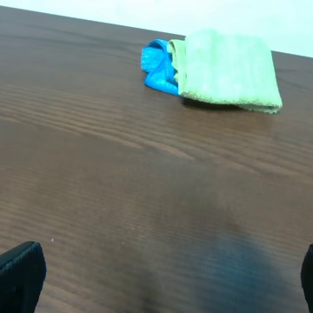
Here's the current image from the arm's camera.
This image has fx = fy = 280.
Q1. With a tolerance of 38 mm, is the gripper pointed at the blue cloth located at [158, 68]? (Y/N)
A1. Y

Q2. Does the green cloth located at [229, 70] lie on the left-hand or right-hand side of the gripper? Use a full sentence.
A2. From the hand's current position, the green cloth located at [229, 70] is to the right.

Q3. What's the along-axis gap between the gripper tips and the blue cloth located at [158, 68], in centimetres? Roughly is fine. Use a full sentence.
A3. Along the tool axis, the blue cloth located at [158, 68] sits beyond the tool tip by 36 cm.

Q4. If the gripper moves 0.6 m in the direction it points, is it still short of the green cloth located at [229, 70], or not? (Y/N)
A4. N

